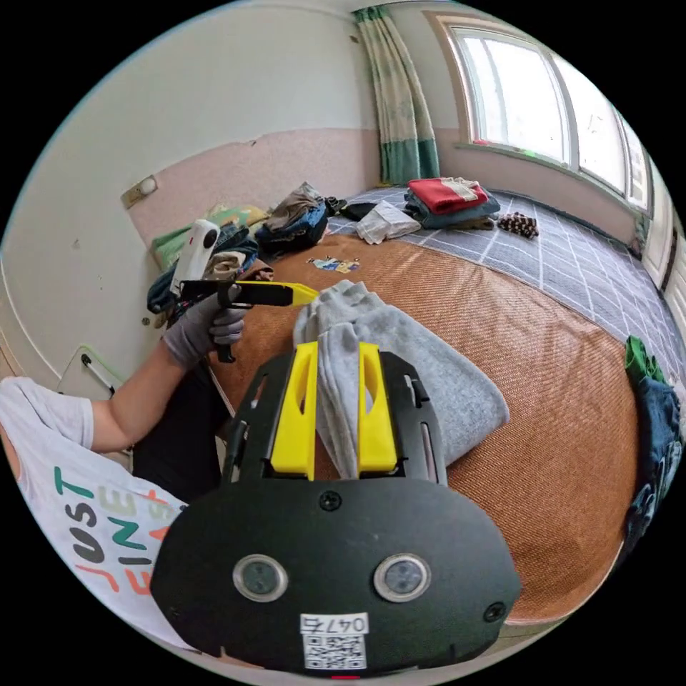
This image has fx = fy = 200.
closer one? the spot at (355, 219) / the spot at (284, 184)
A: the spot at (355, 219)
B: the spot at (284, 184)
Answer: A
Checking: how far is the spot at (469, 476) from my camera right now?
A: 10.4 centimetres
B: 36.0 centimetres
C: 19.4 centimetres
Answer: C
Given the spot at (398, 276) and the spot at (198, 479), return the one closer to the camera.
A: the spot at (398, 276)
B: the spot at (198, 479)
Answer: B
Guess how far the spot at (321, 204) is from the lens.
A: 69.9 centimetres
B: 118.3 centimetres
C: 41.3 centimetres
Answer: A
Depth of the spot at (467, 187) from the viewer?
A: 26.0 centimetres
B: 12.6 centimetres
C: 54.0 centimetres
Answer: C
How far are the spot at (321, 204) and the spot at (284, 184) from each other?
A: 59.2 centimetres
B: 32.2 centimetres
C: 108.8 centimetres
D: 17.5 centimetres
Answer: A
